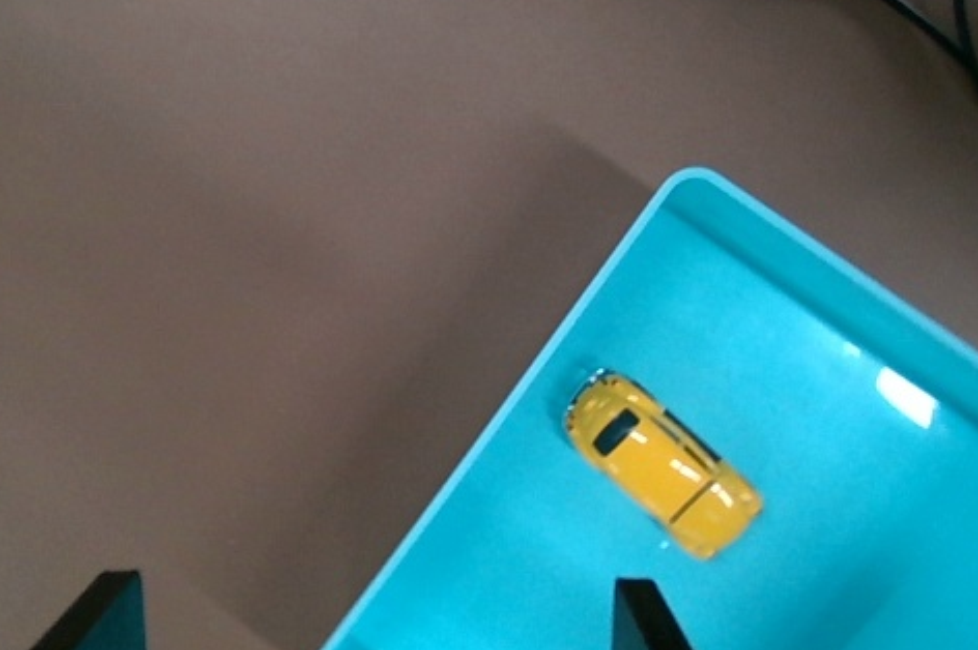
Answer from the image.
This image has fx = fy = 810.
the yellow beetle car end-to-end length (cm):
10.5
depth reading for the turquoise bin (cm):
38.4
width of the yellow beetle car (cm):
4.4
